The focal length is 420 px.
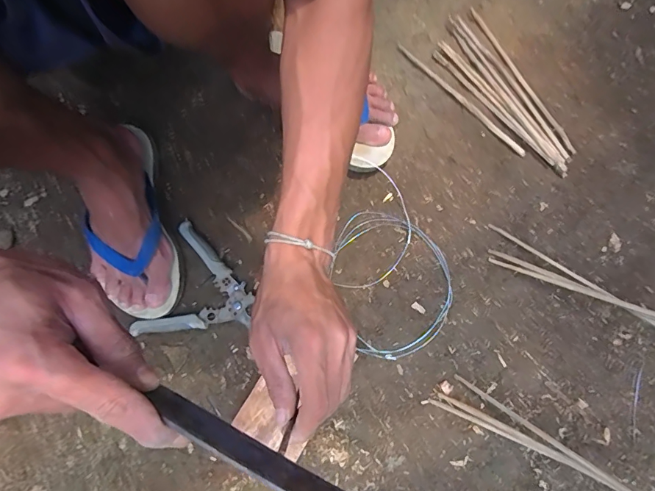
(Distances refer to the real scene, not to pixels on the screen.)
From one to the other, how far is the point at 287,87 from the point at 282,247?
5.28 inches

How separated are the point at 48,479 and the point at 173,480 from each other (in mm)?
153

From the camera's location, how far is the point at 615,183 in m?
0.542

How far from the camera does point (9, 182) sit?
2.147 feet

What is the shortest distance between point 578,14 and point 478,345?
50.2 centimetres

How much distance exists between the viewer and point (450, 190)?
1.841 feet

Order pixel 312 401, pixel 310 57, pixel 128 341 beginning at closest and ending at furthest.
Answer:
pixel 128 341
pixel 312 401
pixel 310 57

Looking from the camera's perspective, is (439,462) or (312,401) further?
(439,462)

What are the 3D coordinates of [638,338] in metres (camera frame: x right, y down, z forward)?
(0.397, 0.119, 0.490)

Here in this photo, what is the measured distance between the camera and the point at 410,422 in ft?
1.689

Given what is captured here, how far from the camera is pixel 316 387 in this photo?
0.971 feet

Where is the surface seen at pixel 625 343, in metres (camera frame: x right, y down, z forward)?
(0.381, 0.125, 0.492)

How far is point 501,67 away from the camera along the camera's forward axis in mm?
583

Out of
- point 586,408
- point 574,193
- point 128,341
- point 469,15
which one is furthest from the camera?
point 469,15

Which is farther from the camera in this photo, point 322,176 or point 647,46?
point 647,46

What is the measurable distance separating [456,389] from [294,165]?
351 millimetres

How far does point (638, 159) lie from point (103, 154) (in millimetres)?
671

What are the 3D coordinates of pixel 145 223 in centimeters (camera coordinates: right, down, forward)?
(-22.1, -2.6, 56.0)

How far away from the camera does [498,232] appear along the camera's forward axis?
547mm

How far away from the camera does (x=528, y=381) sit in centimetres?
49.8

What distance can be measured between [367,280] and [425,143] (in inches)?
8.22

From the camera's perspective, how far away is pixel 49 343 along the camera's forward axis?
0.228 metres

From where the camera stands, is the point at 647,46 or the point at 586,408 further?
the point at 647,46
